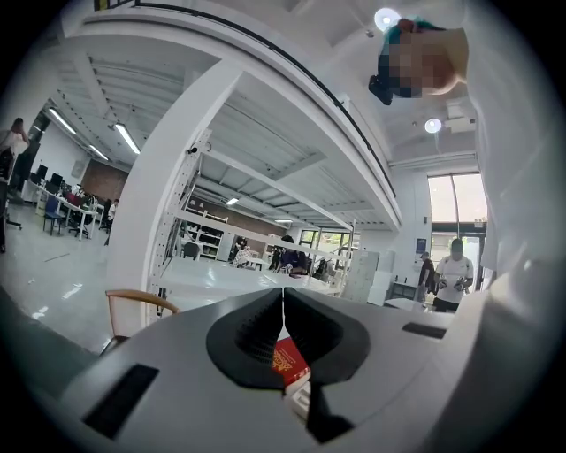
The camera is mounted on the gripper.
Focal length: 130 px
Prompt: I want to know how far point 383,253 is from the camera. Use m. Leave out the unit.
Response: 3.76

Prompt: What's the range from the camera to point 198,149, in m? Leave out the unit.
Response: 0.68

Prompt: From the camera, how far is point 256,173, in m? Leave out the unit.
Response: 0.91

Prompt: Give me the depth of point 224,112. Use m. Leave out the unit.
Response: 1.42

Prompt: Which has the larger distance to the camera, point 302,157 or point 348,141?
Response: point 302,157

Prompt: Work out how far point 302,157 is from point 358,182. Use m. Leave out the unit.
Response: 1.01

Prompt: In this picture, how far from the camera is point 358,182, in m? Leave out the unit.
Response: 1.92

